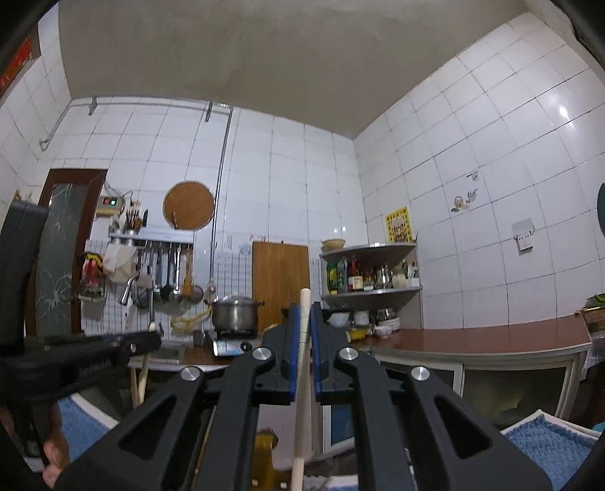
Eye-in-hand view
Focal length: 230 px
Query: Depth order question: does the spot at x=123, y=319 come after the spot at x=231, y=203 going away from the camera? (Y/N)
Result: N.
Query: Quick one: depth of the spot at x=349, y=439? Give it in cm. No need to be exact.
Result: 96
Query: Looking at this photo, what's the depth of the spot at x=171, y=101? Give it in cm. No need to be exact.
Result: 151
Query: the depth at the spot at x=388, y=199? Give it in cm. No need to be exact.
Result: 189
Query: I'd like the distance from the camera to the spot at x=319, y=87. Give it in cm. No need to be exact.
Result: 164
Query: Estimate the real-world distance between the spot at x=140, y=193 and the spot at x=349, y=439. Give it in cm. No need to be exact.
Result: 202
